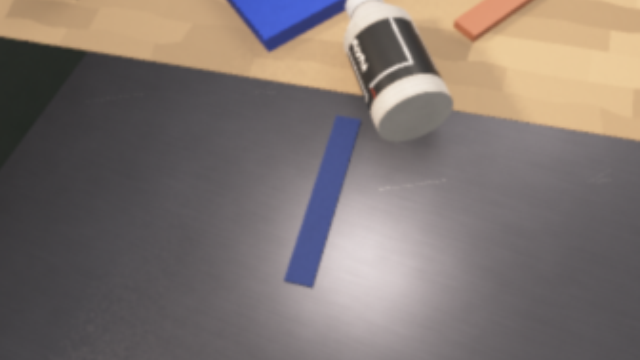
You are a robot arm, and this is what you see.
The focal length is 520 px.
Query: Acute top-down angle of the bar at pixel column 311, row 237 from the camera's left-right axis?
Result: 74 deg
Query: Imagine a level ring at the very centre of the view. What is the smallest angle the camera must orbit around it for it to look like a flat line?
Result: 62 deg
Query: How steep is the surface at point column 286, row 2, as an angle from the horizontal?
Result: 0 deg
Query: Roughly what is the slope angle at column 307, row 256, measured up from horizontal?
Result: 1 deg
